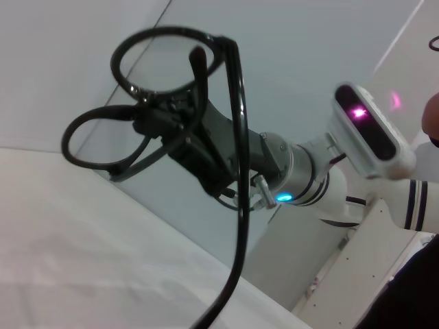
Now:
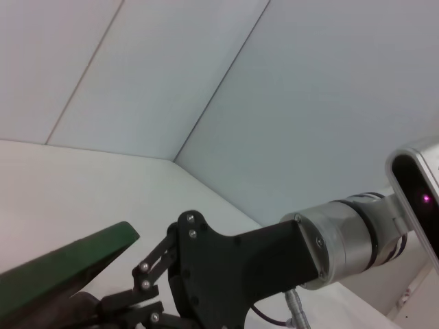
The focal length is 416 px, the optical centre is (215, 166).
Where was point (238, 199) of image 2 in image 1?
[148, 198]
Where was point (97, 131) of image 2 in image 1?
out of view
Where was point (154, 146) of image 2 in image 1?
[48, 138]
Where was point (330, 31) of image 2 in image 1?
[246, 19]
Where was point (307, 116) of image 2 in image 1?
[222, 109]
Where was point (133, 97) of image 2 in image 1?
[16, 80]
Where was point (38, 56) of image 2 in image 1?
out of view
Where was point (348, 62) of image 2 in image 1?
[264, 54]
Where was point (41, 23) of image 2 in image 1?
out of view
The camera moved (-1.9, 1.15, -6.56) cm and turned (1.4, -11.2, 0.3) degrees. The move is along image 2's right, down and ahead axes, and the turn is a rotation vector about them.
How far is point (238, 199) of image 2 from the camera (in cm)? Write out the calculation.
In image 1: (148, 198)
Lens distortion: small
Without the rotation = (148, 198) rotated by (-1.4, 11.2, -0.3) degrees = (230, 208)
Shift in y = 208 − 199 = 9 px, too small to triangulate
Depth by eye ≈ 85.9 cm
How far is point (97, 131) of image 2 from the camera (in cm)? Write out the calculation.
In image 1: out of view, so can't triangulate
Depth by eye ≈ 63.2 cm
